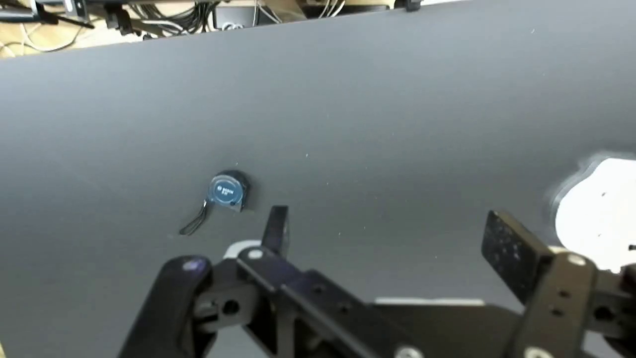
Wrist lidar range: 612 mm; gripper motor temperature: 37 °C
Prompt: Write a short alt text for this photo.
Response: A tape measure with a wrist strap lies on a dark grey surface in front of a black gripper.

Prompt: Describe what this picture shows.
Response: Black gripper fingers reach over a dark grey surface with a small tape measure on it, a bright white object at the right edge and tangled cables at the top left.

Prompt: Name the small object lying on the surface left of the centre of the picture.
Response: a tape measure

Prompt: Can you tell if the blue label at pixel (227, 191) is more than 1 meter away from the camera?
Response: No.

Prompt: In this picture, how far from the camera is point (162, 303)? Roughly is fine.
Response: Approximately 0.09 meters.

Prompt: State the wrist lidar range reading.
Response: 612 mm

